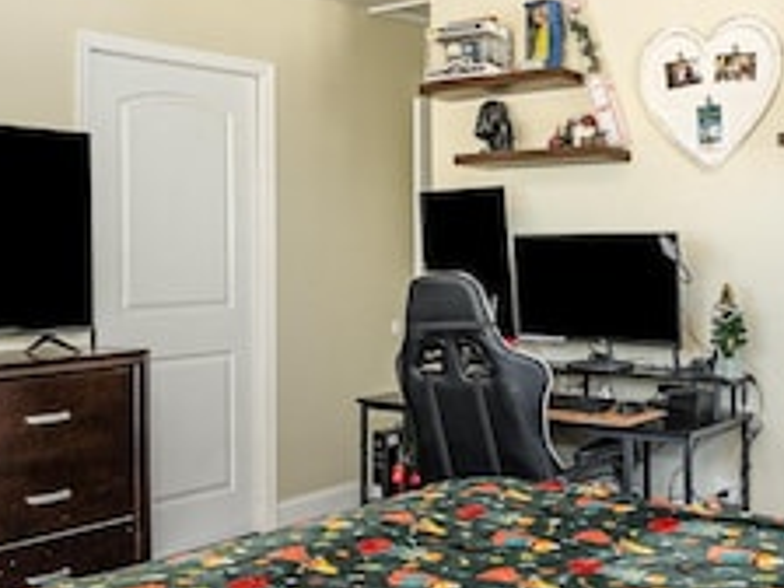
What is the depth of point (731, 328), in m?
3.760
